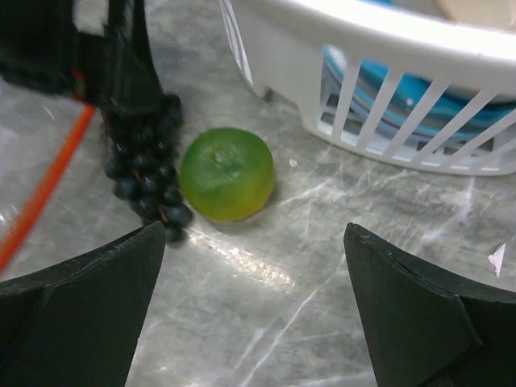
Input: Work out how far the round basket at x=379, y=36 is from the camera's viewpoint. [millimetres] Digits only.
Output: 130
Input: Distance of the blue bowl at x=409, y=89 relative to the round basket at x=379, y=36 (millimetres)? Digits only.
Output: 80
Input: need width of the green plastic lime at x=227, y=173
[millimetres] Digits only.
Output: 72
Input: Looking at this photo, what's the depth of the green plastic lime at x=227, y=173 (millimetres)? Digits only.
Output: 225
